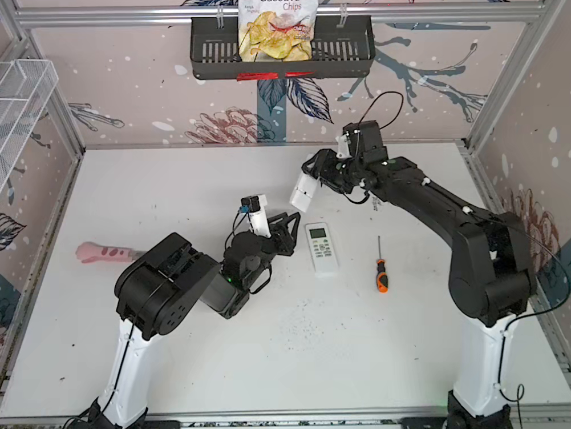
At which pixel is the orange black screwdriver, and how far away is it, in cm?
(383, 280), 94.6 cm
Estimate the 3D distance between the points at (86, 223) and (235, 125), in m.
0.49
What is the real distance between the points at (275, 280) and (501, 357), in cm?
48.1
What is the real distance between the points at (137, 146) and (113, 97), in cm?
17.5
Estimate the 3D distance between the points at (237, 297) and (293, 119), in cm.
61.9
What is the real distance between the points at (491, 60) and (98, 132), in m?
1.10
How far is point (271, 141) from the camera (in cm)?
127.6
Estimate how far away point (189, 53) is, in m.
0.89
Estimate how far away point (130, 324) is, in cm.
57.4
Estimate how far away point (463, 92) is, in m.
1.15
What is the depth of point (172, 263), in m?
0.63
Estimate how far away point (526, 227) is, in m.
1.04
